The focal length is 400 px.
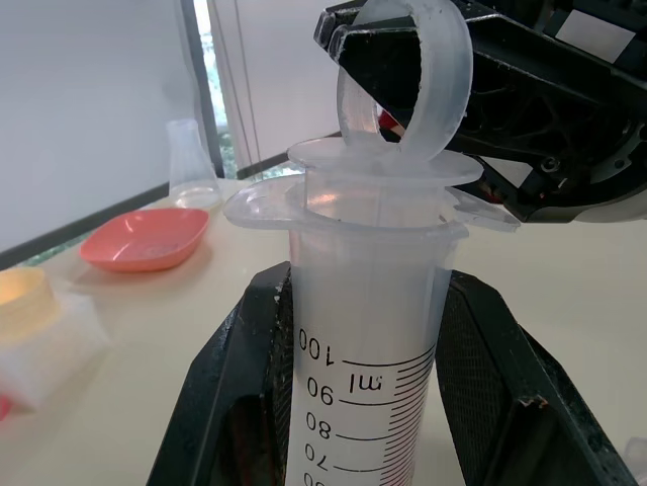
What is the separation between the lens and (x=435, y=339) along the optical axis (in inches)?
3.39

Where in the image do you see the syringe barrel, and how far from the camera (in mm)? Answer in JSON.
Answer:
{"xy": [364, 333], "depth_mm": 78}

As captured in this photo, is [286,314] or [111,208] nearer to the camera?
[286,314]

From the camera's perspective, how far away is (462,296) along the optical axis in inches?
3.16

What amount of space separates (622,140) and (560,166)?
0.013m

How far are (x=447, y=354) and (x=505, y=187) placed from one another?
1.98 inches

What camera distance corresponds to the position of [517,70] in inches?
3.02

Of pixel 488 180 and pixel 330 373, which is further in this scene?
pixel 488 180

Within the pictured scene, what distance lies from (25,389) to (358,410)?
0.335 metres

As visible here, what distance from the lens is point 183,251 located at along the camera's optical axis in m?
0.492

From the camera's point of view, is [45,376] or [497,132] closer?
[497,132]

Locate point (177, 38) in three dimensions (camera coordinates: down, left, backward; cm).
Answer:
(-44.4, 31.6, -84.7)

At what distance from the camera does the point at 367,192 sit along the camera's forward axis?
0.075m

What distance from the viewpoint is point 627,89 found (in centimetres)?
7.9

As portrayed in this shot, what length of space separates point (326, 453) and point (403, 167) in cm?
6.6

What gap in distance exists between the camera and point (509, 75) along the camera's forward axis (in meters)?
0.077

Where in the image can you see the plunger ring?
(431, 81)

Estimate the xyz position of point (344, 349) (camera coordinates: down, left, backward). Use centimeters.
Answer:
(2.1, -0.4, -8.0)

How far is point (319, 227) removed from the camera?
7.6 cm
